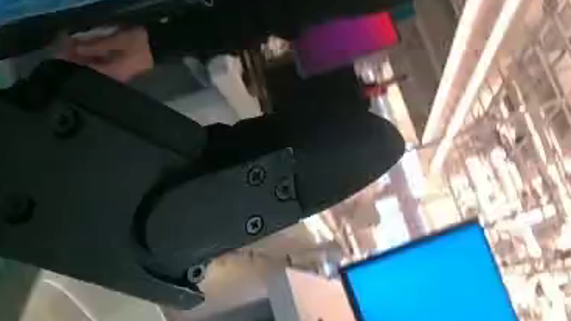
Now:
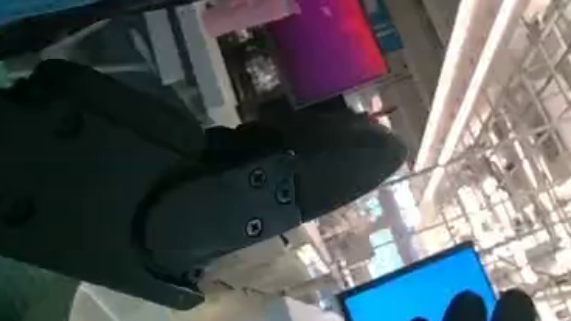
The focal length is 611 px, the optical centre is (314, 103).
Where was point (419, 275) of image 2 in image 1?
[425, 250]
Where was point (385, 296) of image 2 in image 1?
[389, 270]
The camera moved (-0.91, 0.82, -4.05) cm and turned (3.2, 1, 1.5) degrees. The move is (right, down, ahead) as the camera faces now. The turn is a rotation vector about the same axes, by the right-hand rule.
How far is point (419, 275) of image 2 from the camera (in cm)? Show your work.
Same point in image 1: (425, 250)
Lens distortion: small
Corrected for the turn = (425, 250) rotated by (-3.2, -1, -1.5) degrees = (420, 283)
Disparity in y = 283 - 275 = 8 px, too small to triangulate
Estimated depth ≈ 149.7 cm
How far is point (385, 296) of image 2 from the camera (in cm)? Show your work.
Same point in image 1: (389, 270)
Lens distortion: small
Corrected for the turn = (389, 270) rotated by (-3.2, -1, -1.5) degrees = (384, 305)
Disparity in y = 305 - 296 = 9 px, too small to triangulate
Estimated depth ≈ 148.9 cm
